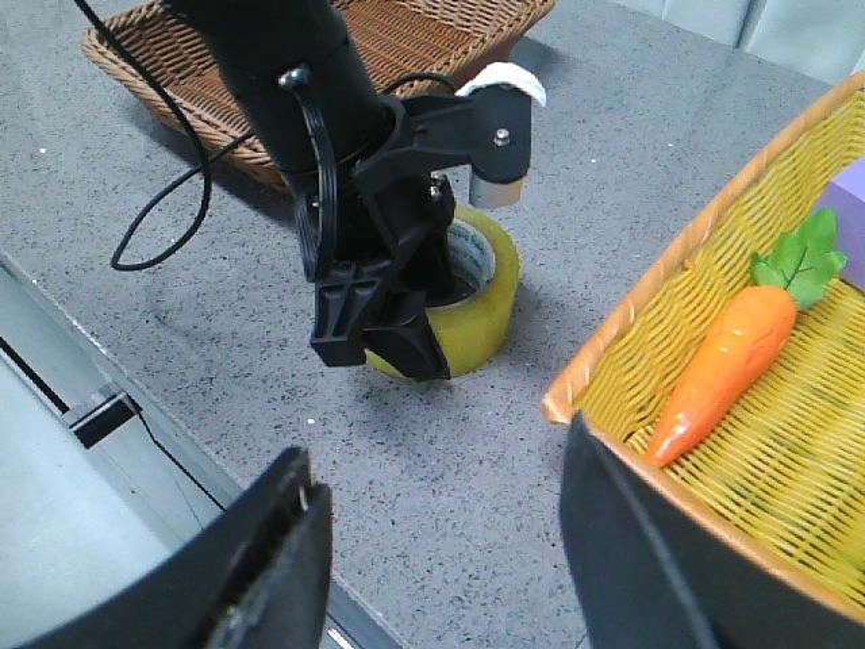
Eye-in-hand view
**Question:** How far away does the toy carrot sit from the point where this was shot in cm?
**Answer:** approx. 37.3 centimetres

**Question:** how far ahead along the gripper direction is the purple block
I need it in cm.
**Answer:** approx. 31.3 centimetres

**Question:** Is the yellow basket at pixel (773,483) inside 13 centimetres of the manipulator's finger tips? (Y/N)
**Answer:** N

**Question:** Find the distance between the tape at pixel (469,327) and the camera. I need it in cm.
**Answer:** approx. 36.8 centimetres

